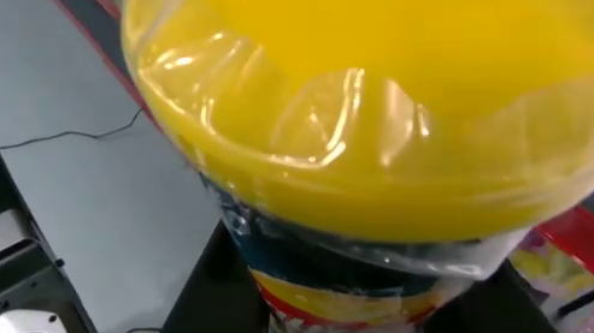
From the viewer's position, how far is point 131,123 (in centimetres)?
159.6

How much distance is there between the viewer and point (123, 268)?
1280 millimetres

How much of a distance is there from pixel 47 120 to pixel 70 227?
20.66 inches

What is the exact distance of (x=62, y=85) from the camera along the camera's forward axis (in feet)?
5.682

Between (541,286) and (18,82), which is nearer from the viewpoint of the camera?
(541,286)

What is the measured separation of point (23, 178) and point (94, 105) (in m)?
0.387

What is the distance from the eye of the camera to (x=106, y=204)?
1.414 metres

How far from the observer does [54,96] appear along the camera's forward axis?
5.588 feet

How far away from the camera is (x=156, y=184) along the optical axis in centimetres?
143.8

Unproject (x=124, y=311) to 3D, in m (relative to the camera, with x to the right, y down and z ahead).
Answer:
(-0.523, 0.444, 1.204)

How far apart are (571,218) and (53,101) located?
1877 millimetres

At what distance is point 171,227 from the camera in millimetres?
1336

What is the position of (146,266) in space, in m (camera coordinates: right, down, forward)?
(-0.483, 0.322, 1.275)

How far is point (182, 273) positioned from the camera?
1.238 metres

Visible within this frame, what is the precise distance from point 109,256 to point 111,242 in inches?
2.02

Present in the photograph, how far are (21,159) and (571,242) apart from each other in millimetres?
1776

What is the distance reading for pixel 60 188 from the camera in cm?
146.5

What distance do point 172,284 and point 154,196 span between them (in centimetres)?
33.8

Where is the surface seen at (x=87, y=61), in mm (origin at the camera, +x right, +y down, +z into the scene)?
(-936, -466, 1806)
